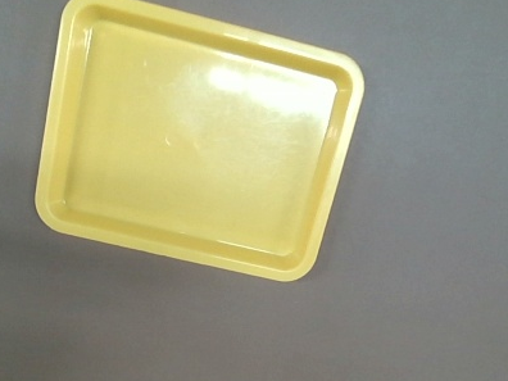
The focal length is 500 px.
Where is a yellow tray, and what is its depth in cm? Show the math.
Location: (198, 131)
Edge pixels: (49, 103), (338, 178)
Apparent size = √((338 - 49)² + (178 - 103)²) = 299 px
Real size ≈ 33.1 cm
Distance from the camera = focal length × real size / apparent size = 500 × 33.1 / 299 = 55.4 cm
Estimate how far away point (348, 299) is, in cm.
62.6
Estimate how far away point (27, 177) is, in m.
0.582
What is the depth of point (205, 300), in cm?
62.3
